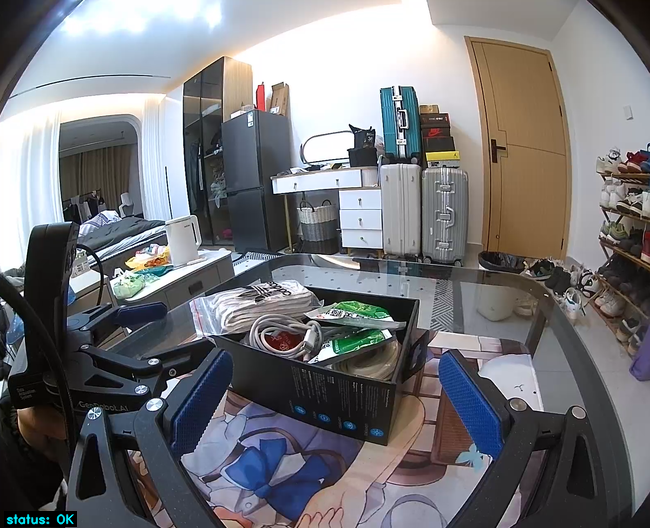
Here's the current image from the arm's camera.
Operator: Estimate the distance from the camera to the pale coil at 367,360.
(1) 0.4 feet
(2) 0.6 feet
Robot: 2
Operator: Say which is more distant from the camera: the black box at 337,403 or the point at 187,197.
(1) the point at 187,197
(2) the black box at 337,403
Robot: 1
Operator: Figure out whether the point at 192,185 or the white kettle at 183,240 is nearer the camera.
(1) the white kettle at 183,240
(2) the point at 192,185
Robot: 1
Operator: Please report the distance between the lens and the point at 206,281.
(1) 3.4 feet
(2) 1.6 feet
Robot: 1
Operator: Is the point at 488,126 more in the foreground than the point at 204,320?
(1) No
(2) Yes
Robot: 1
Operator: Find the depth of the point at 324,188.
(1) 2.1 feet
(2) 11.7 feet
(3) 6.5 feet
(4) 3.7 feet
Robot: 3
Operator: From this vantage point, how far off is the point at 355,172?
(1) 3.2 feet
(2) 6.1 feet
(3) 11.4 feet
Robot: 2
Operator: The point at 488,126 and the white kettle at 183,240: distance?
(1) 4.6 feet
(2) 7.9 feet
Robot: 2
